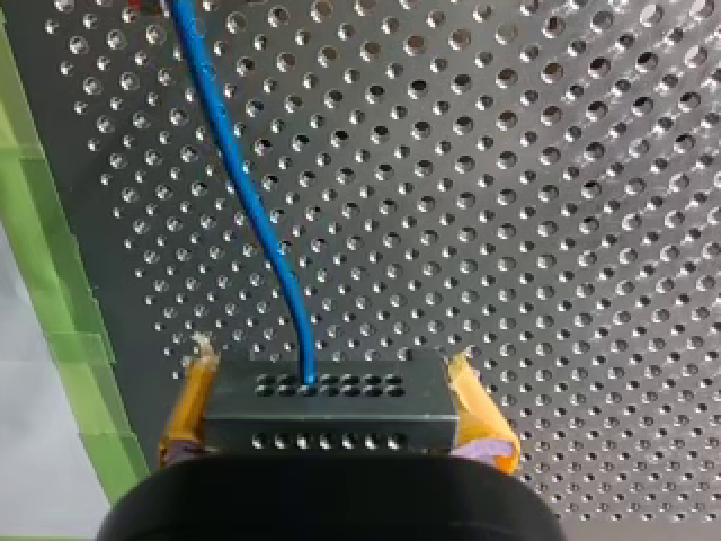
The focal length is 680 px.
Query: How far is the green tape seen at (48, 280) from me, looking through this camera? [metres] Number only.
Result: 0.404
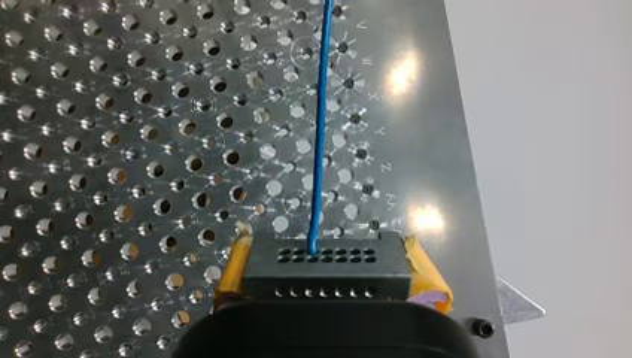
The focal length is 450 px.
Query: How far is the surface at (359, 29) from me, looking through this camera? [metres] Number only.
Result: 0.251
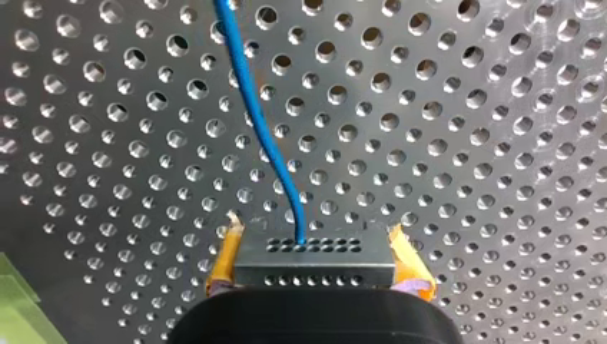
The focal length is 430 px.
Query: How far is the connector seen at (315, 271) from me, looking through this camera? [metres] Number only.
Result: 0.110
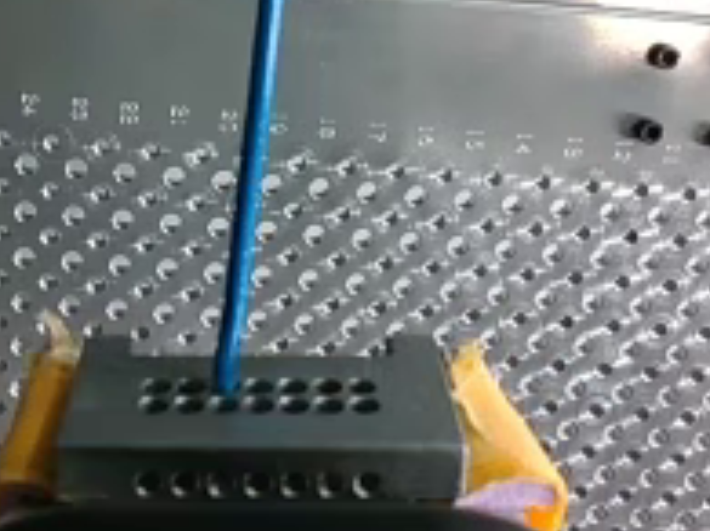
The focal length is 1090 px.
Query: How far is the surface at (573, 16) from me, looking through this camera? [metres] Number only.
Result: 0.436
